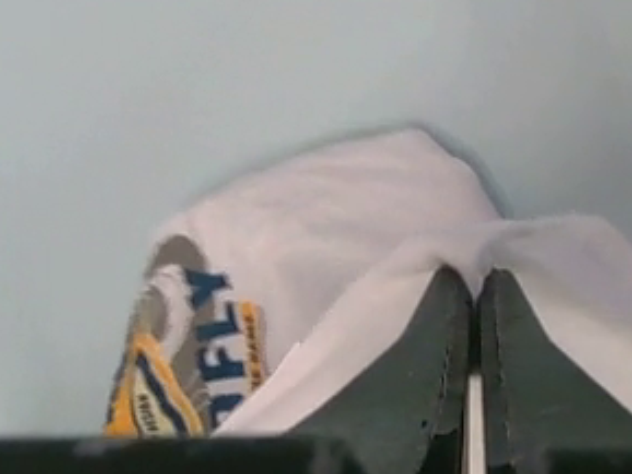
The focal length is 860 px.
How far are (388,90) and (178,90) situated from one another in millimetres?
154

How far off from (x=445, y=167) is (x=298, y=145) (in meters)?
0.100

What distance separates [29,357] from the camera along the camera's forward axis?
65.8 centimetres

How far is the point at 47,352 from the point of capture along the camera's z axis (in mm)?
638

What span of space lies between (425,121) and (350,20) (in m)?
0.061

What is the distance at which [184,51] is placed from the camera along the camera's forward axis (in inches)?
18.69

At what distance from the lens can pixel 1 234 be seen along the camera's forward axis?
655mm

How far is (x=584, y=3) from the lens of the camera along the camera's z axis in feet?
0.981

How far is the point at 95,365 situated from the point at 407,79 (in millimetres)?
328

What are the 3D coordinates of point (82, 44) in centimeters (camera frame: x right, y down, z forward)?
(-13.7, -11.6, 54.4)

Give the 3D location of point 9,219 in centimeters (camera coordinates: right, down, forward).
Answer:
(-20.8, -1.3, 64.1)

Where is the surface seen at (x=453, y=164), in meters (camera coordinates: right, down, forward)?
(0.056, -0.029, 0.341)

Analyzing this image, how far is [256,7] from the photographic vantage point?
429 millimetres

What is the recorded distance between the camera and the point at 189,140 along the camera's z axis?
0.483 meters

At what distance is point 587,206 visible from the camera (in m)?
0.312

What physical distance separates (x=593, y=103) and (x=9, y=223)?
18.18 inches

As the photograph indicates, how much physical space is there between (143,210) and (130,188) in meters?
0.019

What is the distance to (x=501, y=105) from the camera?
33.1 cm
